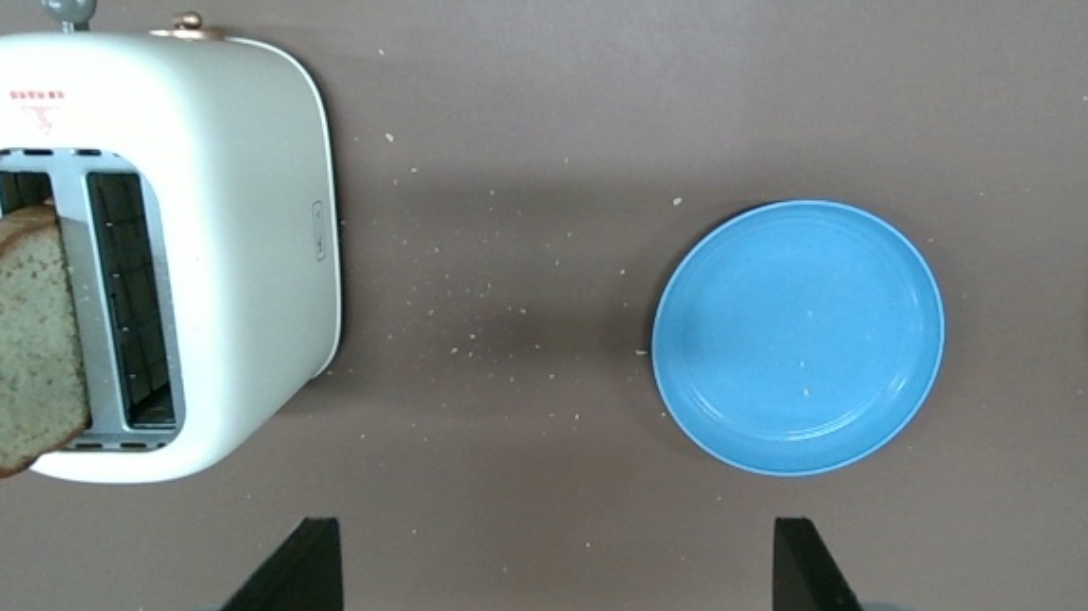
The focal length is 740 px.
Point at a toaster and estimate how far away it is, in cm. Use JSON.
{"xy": [176, 144], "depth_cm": 32.8}
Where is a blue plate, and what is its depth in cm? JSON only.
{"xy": [799, 324], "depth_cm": 51.2}
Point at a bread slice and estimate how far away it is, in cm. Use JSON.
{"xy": [42, 409], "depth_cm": 33.3}
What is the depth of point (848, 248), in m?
0.495
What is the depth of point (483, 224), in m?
0.501
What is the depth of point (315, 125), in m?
0.457
